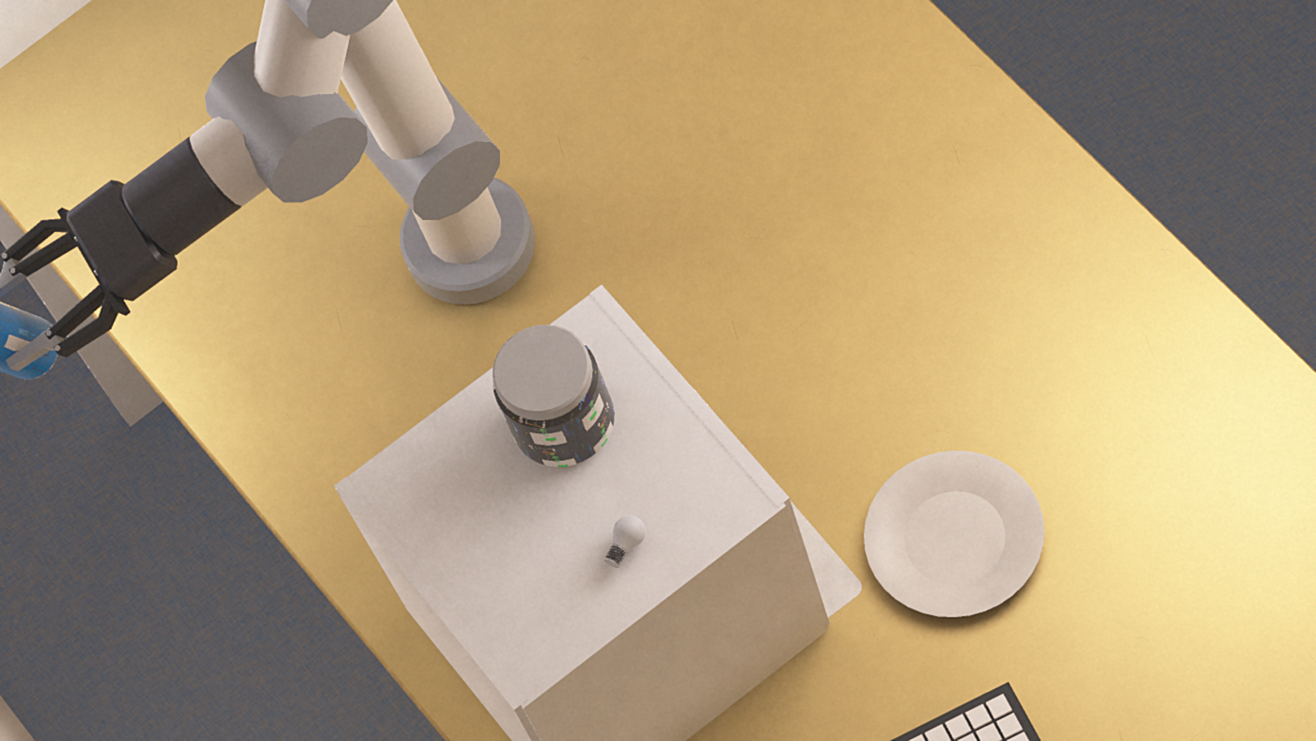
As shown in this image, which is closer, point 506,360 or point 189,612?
point 506,360

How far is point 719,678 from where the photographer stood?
3.071 m

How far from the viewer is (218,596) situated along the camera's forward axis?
401.9 cm

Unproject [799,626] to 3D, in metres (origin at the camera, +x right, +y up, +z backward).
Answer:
(0.119, -0.215, -3.100)

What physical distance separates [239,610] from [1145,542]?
1.237 meters

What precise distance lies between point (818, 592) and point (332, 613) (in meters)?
1.030

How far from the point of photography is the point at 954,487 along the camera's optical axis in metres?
3.177

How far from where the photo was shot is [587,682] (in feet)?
9.544

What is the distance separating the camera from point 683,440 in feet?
9.661

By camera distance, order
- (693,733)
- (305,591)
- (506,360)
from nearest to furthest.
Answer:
1. (506,360)
2. (693,733)
3. (305,591)

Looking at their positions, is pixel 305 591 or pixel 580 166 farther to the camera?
pixel 305 591

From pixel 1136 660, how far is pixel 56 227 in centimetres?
96.1

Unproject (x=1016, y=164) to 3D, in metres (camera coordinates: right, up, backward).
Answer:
(0.321, 0.185, -3.309)

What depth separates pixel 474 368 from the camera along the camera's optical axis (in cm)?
330.8

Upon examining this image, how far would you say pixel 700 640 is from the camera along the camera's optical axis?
2991mm

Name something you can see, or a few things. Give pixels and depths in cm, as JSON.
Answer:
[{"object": "plate", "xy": [953, 533], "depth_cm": 316.0}, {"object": "bulb", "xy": [624, 539], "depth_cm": 289.2}]

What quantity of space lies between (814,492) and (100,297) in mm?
650

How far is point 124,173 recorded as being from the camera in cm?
345.6
